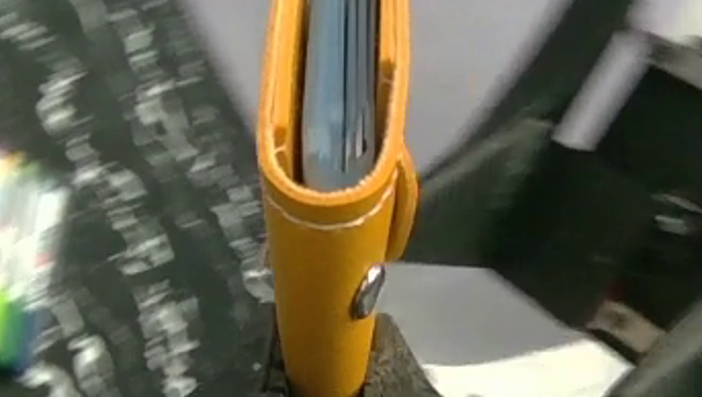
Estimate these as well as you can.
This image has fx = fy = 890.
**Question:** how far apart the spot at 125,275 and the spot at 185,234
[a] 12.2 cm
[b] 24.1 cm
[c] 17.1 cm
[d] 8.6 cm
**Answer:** d

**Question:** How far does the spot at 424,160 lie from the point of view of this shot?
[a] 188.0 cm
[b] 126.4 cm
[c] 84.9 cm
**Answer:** c

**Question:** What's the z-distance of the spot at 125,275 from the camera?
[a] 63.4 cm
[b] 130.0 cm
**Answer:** a

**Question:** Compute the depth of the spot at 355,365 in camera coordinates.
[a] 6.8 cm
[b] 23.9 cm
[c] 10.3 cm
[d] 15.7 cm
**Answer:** c

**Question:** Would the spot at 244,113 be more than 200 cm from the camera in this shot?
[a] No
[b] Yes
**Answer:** a

